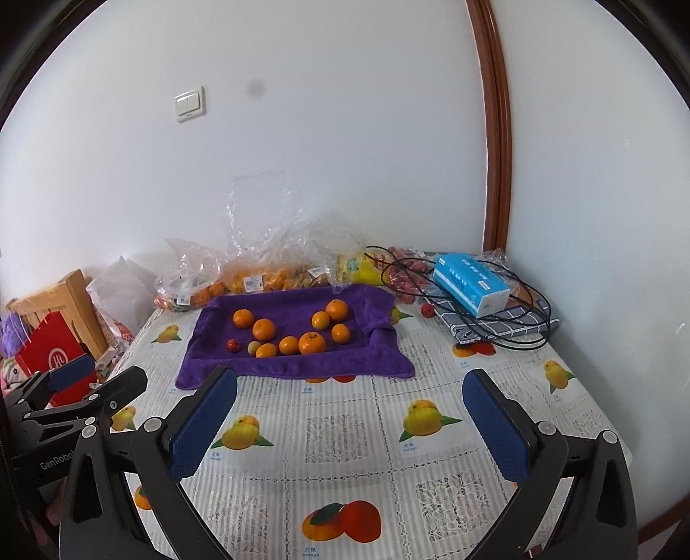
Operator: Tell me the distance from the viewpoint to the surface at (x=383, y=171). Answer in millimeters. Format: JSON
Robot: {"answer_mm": 614}
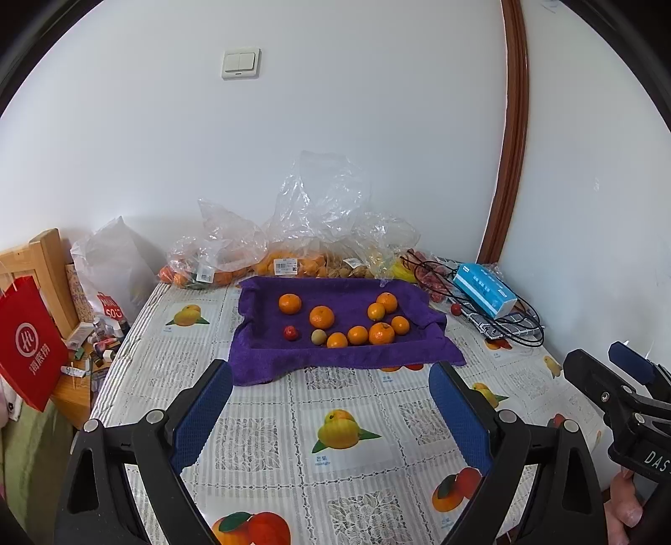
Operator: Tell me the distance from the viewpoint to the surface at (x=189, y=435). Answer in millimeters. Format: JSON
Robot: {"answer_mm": 67}
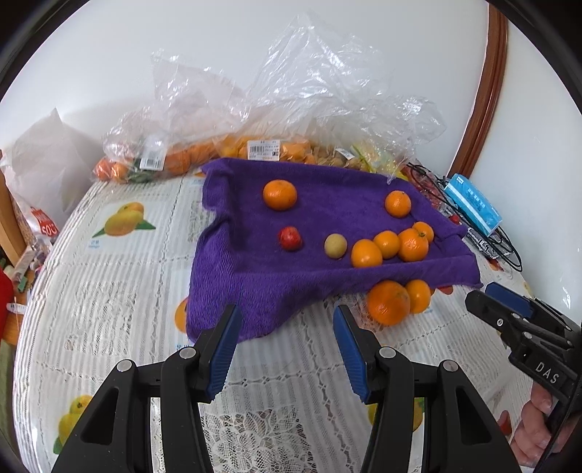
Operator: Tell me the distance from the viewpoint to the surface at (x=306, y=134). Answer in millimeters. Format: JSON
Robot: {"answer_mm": 343}
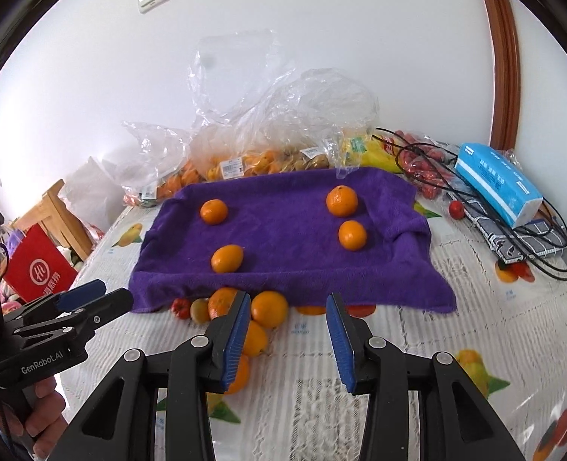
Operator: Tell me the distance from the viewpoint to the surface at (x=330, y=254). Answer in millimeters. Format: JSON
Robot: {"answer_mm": 260}
